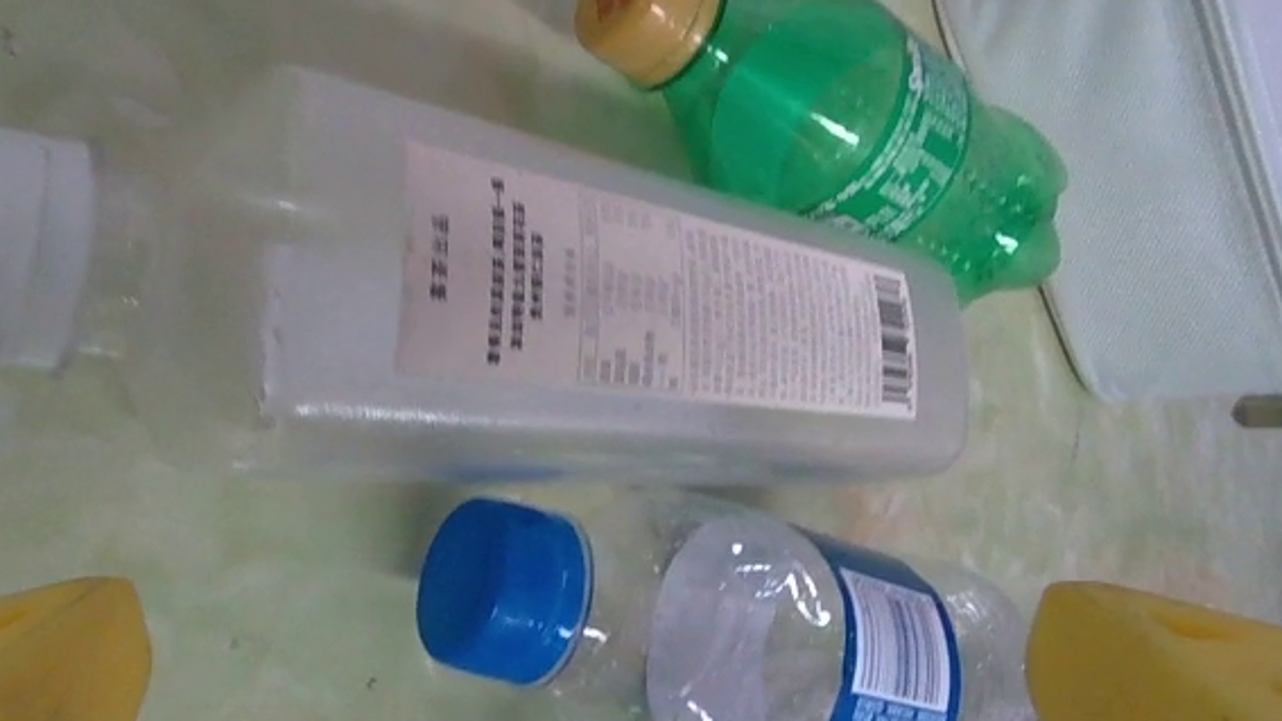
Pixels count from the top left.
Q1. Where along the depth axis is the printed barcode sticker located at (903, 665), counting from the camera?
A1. It's 17.9 centimetres away.

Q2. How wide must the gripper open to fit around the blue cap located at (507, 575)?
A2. Approximately 3.0 centimetres.

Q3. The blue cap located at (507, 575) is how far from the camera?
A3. I'd say 14.9 centimetres.

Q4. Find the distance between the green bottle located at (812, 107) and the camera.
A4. The depth is 19.8 centimetres.

